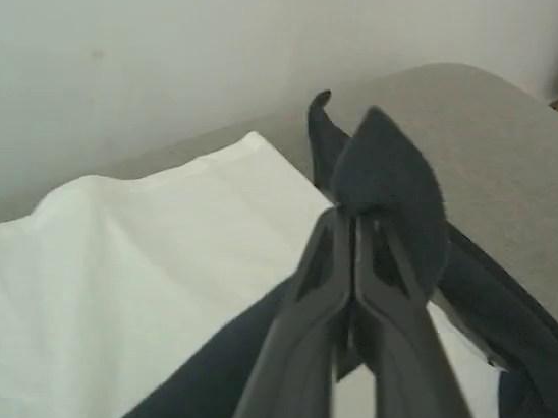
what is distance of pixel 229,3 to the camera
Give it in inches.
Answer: Roughly 20.0 in.
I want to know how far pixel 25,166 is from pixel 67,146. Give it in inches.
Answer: Roughly 1.6 in.
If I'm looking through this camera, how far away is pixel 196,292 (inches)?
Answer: Roughly 12.9 in.
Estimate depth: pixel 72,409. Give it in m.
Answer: Roughly 0.279 m.
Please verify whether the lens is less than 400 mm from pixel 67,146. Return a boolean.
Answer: False
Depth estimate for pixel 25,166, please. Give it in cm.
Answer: Roughly 53.4 cm.
